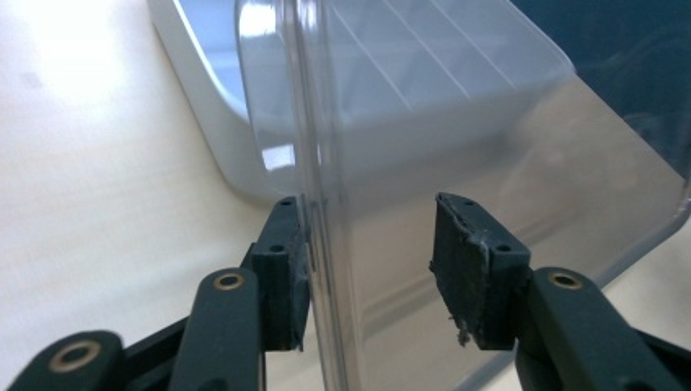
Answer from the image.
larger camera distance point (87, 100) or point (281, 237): Point (87, 100).
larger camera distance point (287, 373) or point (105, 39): Point (105, 39).
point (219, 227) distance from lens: 21.2 centimeters.
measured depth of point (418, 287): 20.6 centimeters.
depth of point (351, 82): 23.3 centimeters.
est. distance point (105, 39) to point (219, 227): 17.5 centimeters.
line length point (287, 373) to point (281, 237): 13.4 centimeters.
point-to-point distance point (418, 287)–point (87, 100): 24.1 centimeters.
